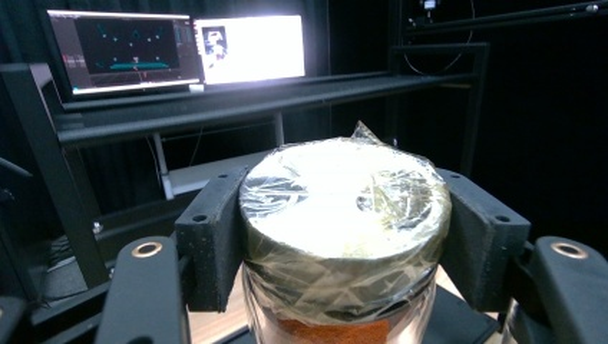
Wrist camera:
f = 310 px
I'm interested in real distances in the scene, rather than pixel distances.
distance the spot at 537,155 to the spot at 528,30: 426 millimetres.
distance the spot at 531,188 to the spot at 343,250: 1320 millimetres.
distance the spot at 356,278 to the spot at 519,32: 1338 millimetres.
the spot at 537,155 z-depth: 1077 millimetres.
